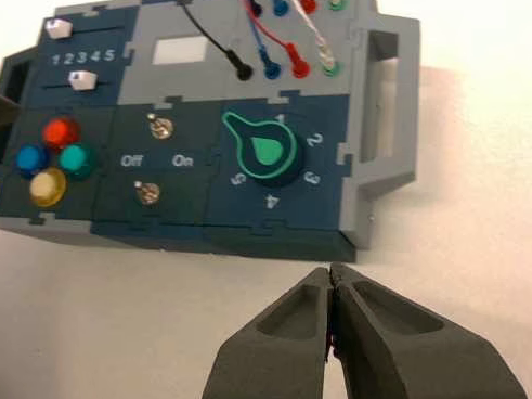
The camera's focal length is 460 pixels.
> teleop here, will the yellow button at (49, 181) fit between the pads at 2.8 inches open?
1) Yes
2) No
1
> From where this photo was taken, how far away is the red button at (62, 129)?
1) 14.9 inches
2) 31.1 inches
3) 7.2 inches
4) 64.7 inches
1
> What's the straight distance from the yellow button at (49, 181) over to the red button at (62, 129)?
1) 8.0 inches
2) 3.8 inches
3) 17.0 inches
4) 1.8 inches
4
